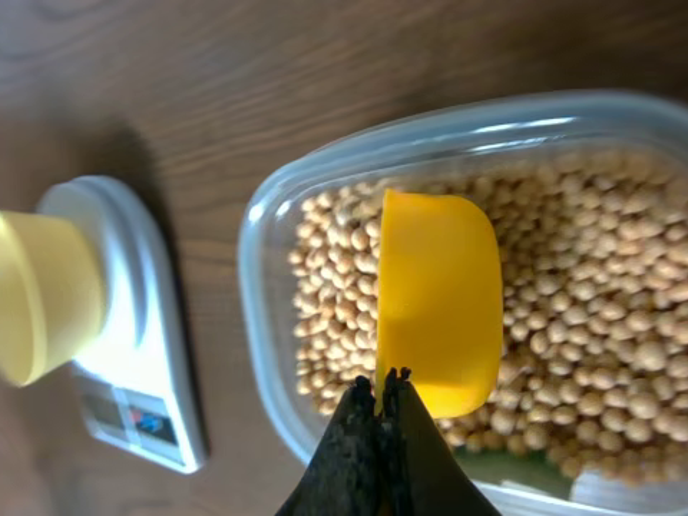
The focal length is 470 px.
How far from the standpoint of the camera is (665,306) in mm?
114

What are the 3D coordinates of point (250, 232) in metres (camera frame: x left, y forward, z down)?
(0.034, 0.172, -0.009)

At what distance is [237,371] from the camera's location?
0.312 metres

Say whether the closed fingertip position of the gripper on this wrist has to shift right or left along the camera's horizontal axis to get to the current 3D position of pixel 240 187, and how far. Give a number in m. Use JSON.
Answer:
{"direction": "left", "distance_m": 0.066}

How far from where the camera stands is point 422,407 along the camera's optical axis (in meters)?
0.081

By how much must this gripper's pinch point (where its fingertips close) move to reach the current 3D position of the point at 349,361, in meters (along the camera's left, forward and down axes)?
(0.002, 0.080, 0.005)

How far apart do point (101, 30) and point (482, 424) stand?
37.3cm

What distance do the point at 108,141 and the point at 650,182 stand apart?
1.207ft

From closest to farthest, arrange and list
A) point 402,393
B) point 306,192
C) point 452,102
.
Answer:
point 402,393 → point 306,192 → point 452,102

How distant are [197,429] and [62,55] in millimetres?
320

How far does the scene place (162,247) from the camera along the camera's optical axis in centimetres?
32.5

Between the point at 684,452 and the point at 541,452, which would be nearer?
the point at 684,452

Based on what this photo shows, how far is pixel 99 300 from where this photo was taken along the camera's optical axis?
31.9cm

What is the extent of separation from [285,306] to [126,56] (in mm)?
256

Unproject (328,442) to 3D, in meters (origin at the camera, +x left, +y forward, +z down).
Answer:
(0.002, 0.072, 0.028)

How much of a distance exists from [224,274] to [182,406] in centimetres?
10.4

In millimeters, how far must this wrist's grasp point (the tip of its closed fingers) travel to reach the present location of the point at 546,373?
72

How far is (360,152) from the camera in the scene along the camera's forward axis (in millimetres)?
143

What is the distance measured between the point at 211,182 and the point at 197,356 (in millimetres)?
126

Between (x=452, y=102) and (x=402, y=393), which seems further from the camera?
(x=452, y=102)

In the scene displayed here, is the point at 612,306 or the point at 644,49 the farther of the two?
the point at 644,49

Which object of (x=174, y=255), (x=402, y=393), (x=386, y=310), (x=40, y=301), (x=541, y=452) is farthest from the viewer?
(x=174, y=255)

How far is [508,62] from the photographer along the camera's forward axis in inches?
6.98

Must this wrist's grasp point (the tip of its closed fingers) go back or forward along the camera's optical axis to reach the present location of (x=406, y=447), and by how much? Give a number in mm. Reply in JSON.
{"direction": "back", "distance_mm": 26}

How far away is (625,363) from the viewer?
0.122 meters

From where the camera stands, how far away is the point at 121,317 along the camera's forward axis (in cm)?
32.1

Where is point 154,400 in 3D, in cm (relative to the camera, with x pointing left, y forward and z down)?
(13.7, 34.2, 10.3)
